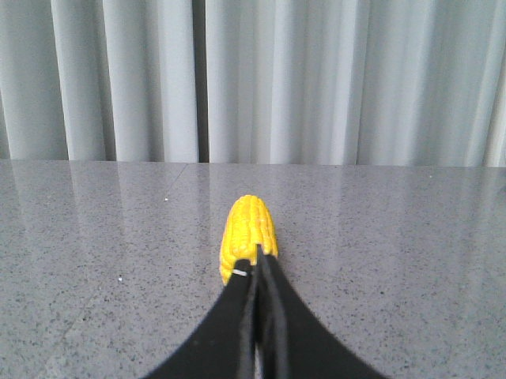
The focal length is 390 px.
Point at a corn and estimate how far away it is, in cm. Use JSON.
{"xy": [250, 225], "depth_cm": 32.8}
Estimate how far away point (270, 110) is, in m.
0.68
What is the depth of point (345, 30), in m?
0.64
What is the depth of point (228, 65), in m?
0.67
